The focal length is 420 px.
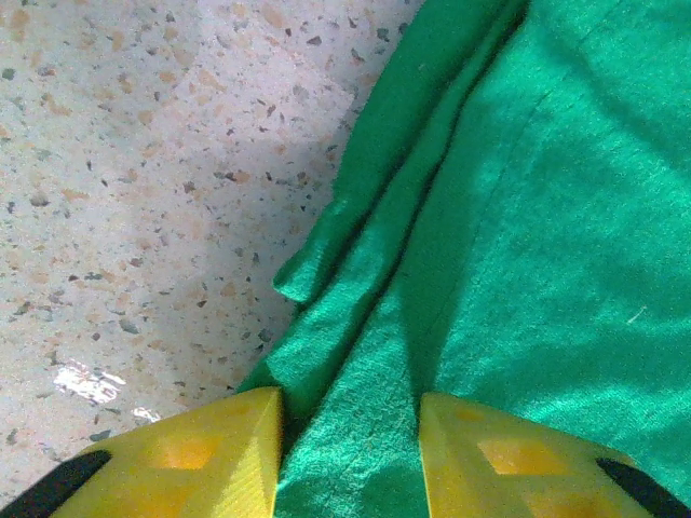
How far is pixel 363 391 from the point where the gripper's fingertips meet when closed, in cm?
0.5

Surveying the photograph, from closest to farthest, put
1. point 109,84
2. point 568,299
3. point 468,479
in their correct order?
point 468,479 → point 109,84 → point 568,299

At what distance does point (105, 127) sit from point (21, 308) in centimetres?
4.0

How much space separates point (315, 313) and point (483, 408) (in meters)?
0.038

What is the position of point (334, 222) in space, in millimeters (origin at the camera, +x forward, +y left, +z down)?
(89, 2, -7)

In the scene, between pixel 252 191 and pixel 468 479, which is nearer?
pixel 468 479

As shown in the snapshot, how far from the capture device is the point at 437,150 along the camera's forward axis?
3.59 inches

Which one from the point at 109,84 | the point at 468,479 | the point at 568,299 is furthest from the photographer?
the point at 568,299

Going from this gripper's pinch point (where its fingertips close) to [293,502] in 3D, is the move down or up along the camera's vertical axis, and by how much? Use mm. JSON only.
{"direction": "down", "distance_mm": 22}

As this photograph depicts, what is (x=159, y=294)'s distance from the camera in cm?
8.9

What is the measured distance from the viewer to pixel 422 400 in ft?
0.303

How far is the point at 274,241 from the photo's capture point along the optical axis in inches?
3.60

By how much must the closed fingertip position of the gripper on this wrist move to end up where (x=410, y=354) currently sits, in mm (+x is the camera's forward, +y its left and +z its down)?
(2, -13, -13)

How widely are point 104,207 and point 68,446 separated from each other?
0.173 feet

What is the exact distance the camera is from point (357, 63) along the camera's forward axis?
0.089 m

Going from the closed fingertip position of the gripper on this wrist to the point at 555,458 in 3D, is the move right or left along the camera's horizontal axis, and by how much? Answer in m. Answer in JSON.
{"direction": "right", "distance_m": 0.031}

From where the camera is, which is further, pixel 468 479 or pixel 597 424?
pixel 597 424

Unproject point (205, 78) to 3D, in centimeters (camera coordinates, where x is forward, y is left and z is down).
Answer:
(8.4, 2.8, -3.6)

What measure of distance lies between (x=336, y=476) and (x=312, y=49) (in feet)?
0.308

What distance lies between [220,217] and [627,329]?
4.10 inches

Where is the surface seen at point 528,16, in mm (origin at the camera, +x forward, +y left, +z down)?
(90, -40, -52)

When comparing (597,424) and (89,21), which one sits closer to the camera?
(89,21)

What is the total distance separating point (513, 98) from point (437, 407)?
0.221 ft

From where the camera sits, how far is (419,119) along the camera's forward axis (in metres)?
0.090

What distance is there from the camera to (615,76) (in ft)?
0.318

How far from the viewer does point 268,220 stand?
0.297 ft

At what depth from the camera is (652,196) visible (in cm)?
10.2
